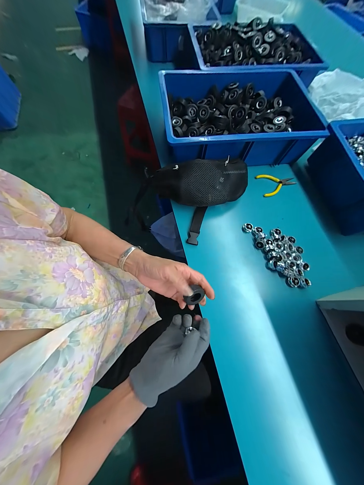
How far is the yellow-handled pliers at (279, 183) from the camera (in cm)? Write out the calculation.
Edge pixels: (255, 179), (293, 179)
Physical span parallel to the image plane ≈ 12.2 cm
Span in the image = 293 - 255 = 38 px
Focal length ≈ 150 px
Depth = focal length · physical span / span in the image = 150 · 12.2 / 38 = 48.2 cm
